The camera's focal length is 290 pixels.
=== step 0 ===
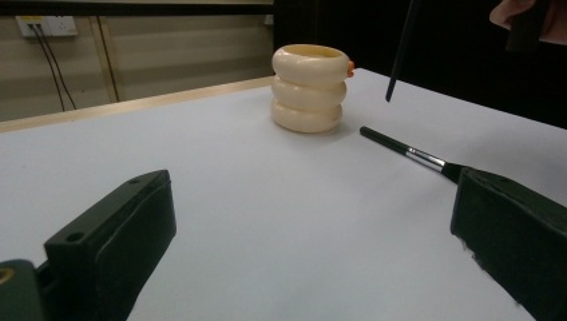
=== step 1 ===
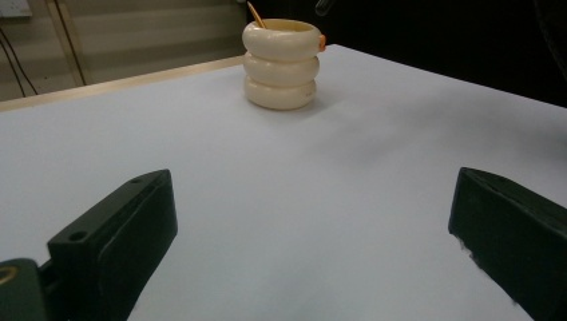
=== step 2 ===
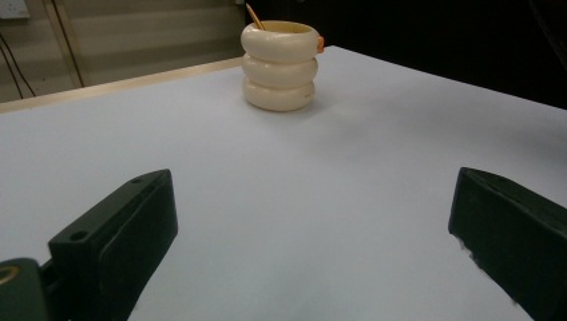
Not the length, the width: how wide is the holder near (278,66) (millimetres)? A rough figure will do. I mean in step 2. roughly 96 millimetres
